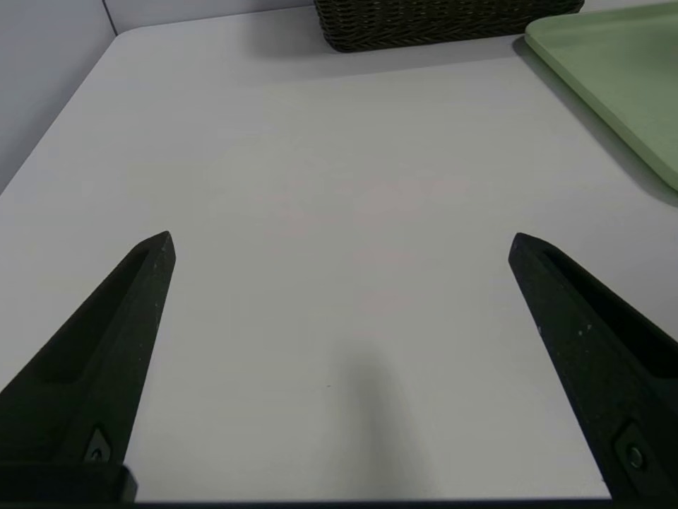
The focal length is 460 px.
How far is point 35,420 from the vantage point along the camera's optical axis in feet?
0.206

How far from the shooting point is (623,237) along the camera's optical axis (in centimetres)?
24.3

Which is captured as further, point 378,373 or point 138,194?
point 138,194

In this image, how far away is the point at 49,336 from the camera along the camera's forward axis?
219 millimetres

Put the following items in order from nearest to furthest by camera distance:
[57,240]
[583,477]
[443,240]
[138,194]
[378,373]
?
[583,477]
[378,373]
[443,240]
[57,240]
[138,194]

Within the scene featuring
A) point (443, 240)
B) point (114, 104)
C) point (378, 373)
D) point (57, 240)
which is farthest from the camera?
point (114, 104)

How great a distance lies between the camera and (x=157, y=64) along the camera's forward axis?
458mm

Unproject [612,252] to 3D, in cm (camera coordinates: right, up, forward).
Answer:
(13.6, 0.1, 23.6)

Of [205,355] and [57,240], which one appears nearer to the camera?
[205,355]

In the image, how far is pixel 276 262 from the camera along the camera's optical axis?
0.807 ft

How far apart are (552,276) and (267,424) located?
0.412ft

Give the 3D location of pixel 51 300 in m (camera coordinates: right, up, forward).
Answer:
(-0.157, -0.025, 0.237)

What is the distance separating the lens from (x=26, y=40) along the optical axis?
1.255 feet

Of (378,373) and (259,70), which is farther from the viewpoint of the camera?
(259,70)

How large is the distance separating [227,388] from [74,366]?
0.127 meters

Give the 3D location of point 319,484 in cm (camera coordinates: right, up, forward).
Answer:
(-0.7, -8.4, 16.5)

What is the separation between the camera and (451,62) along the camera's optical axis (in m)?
0.406

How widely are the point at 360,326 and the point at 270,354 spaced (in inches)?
1.70

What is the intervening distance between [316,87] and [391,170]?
140 mm

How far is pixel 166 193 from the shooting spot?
29.9 centimetres

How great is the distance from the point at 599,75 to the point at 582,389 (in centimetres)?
34.9

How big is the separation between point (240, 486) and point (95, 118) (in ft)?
1.145

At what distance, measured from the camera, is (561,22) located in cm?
41.7
